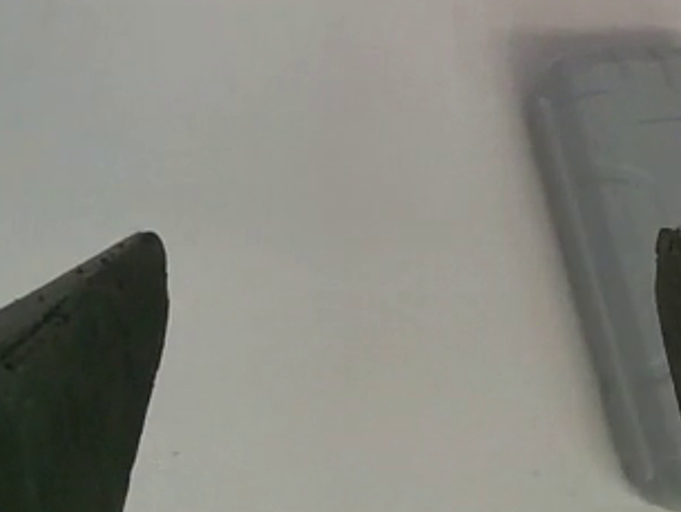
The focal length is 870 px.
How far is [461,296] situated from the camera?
1.219 feet

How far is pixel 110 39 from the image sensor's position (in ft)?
1.136

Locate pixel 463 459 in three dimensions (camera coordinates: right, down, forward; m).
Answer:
(0.050, 0.080, 0.356)

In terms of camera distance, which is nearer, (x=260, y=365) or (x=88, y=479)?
(x=88, y=479)

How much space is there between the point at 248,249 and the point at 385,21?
0.126 m

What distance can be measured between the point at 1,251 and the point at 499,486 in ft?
0.688

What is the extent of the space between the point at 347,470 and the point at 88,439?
0.756 feet

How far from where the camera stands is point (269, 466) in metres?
0.332

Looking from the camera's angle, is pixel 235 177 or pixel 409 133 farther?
pixel 409 133

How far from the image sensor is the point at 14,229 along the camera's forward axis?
0.321m

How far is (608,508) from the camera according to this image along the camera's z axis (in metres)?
0.373

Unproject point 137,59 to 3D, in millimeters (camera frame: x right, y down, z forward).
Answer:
(-81, -79, 348)

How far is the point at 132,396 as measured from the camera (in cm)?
13.8

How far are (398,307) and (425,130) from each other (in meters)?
0.081

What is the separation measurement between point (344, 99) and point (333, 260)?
71mm

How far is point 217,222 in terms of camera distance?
1.131ft

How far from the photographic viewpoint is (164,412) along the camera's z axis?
0.324 m

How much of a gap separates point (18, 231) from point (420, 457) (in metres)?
0.173

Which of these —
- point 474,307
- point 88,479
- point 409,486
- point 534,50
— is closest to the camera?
point 88,479

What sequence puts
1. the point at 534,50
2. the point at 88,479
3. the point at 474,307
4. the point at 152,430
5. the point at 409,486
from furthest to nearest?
the point at 534,50, the point at 474,307, the point at 409,486, the point at 152,430, the point at 88,479

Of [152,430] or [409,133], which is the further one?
[409,133]

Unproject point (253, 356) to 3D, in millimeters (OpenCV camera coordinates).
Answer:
(-32, 37, 339)

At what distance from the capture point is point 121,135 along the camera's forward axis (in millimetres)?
340
